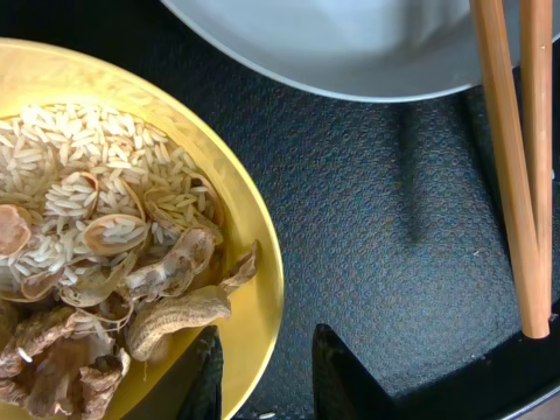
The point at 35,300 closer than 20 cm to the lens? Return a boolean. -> True
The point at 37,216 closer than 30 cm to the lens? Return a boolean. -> True
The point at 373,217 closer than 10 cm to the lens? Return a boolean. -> False
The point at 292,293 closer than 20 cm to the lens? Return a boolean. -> True
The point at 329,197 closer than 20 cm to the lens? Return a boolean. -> True
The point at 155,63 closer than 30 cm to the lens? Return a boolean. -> True
